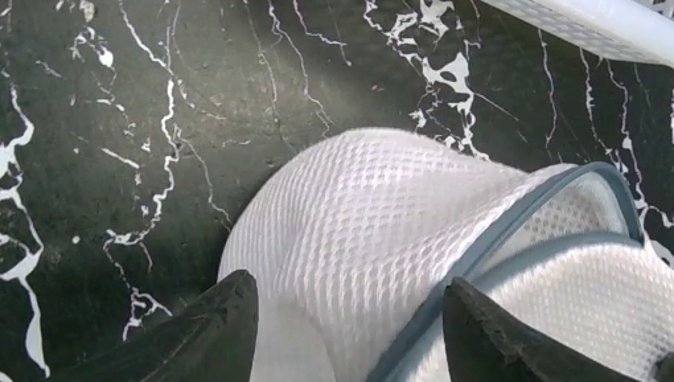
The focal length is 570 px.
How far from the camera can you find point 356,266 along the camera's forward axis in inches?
7.69

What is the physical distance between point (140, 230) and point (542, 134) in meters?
0.222

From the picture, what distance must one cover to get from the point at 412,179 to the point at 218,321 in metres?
0.122

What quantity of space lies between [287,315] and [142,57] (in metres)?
0.137

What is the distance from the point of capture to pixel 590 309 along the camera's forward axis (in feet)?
0.717

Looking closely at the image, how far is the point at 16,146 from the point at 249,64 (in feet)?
0.353

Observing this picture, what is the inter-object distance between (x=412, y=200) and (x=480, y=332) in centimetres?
10.5

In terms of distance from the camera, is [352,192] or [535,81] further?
[535,81]

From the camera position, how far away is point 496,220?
0.185m

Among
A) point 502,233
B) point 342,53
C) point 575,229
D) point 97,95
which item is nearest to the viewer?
point 502,233

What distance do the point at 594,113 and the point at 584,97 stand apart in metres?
0.011

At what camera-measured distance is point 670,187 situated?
35.3cm

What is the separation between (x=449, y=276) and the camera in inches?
7.10

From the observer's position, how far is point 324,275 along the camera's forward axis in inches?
7.84

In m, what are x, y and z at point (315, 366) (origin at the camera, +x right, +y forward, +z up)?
(-0.008, 0.211, -0.066)

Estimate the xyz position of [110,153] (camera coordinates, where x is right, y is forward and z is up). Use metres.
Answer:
(-0.101, 0.259, 0.016)

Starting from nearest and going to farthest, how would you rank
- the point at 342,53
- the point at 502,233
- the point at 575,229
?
the point at 502,233, the point at 575,229, the point at 342,53

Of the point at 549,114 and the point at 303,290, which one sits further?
the point at 549,114

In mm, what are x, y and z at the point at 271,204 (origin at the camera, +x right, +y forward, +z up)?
(-27, 243, -6)

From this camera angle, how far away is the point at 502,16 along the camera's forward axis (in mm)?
317

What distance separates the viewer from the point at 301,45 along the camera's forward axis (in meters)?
0.285

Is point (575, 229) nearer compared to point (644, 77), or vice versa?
point (575, 229)

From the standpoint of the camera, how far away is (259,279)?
232 millimetres
